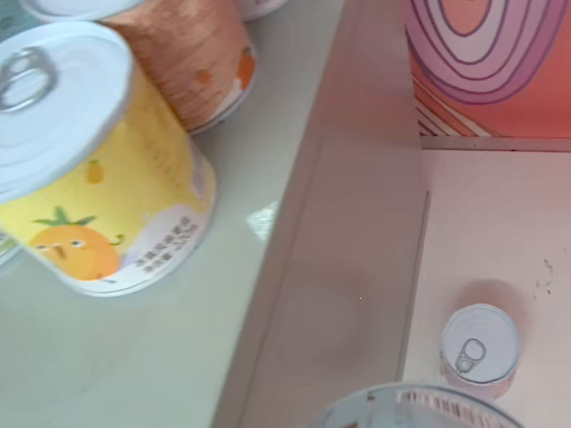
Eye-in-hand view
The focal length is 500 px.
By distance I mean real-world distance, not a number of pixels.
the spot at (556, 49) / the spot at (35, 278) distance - 53.4 cm
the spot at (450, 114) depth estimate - 64.3 cm
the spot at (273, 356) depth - 21.5 cm
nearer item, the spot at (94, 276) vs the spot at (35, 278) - The spot at (94, 276)
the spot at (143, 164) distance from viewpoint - 18.9 cm
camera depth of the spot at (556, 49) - 52.0 cm
